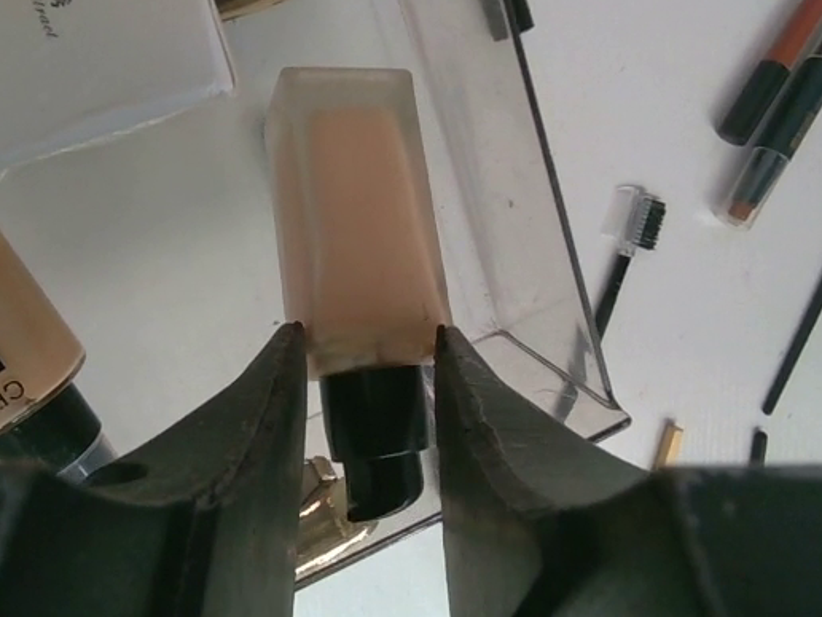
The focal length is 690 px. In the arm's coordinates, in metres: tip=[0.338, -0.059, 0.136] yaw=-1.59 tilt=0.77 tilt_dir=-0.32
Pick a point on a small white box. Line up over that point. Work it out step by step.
Small white box: pixel (50, 23)
Spot straight below the gripper: (372, 337)
Gap right in the image ≈ -0.059 m
Gap up in the image ≈ 0.063 m
Image right, in the arm's axes = (cos(yaw), sin(yaw)) = (cos(-1.59), sin(-1.59)) = (-0.019, -1.000)
Image up, in the arm's axes = (-sin(yaw), cos(yaw)) = (1.000, -0.019)
Move = gap right · image right + gap up · image up = -0.059 · (-0.019, -1.000) + 0.063 · (1.000, -0.019) = (0.064, 0.058) m
Goal = tip + move = (0.338, -0.059) + (0.064, 0.058) = (0.402, -0.001) m
Length of the move = √(0.064² + 0.058²) = 0.086 m
Lined up to begin with (within 0.02 m)? 0.086 ≥ 0.02, so no
